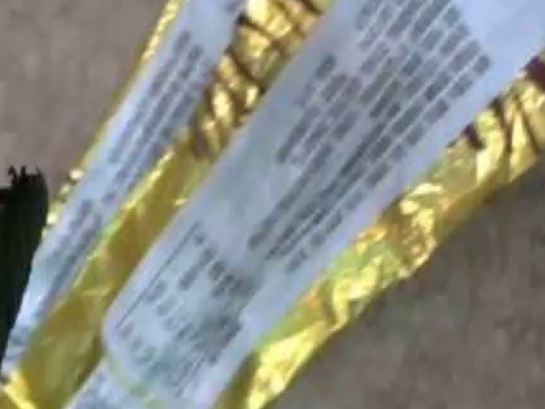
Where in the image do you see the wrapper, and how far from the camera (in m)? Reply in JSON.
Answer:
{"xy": [353, 55], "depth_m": 0.131}

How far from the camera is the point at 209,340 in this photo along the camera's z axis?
155mm

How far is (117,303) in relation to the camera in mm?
155

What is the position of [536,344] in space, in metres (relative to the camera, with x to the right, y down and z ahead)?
(0.063, 0.025, 0.150)

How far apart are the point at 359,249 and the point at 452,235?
0.025 meters

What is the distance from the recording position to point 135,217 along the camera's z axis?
150 mm

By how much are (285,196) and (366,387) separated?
51 mm

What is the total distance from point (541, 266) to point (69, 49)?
0.129 metres

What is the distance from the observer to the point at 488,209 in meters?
0.146

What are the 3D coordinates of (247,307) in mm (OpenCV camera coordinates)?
(-6, 19, 151)

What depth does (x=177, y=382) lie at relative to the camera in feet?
0.520

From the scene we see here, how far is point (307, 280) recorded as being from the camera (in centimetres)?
14.7

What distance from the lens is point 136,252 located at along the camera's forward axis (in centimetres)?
15.2

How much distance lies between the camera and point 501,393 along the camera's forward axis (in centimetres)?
15.6

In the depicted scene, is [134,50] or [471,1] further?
[134,50]

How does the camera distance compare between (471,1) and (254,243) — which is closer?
(471,1)

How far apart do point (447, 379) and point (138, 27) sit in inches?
4.14
